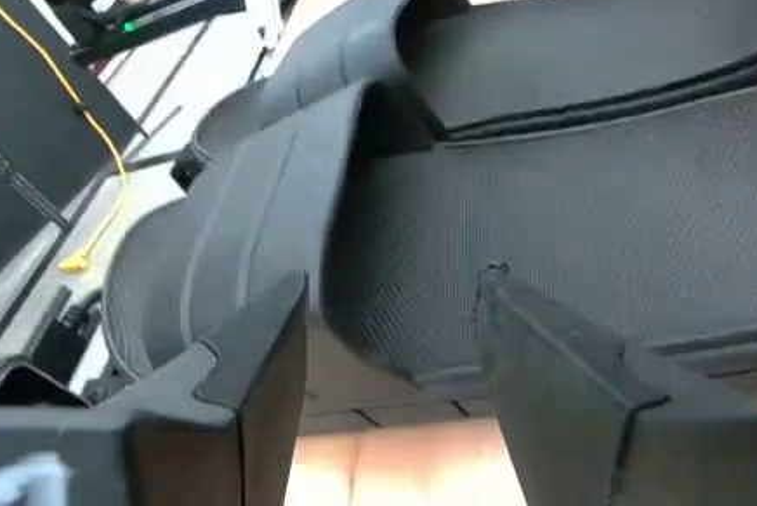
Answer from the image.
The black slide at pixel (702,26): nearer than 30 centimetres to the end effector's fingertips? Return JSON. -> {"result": true}
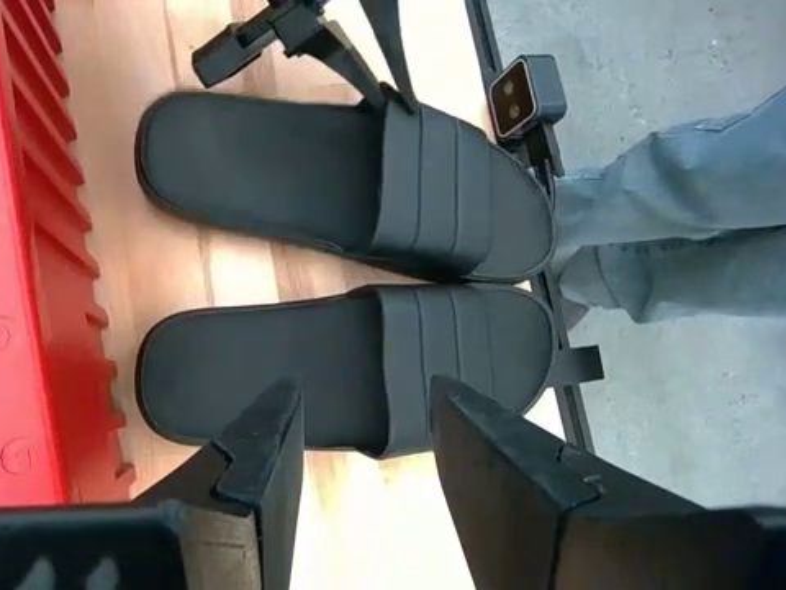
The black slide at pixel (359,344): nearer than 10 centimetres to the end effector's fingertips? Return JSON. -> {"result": false}
